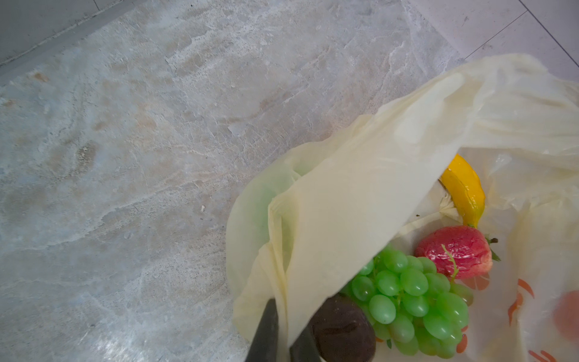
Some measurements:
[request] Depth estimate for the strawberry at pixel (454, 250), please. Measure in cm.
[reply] ~18.9 cm
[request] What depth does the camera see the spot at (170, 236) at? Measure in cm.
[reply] ~15.7 cm
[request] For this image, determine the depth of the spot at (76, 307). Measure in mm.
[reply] ~133 mm
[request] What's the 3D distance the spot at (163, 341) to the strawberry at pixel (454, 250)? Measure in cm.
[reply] ~25.2 cm
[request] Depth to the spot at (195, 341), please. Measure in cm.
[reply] ~14.7 cm
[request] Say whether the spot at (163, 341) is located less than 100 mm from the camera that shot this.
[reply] no
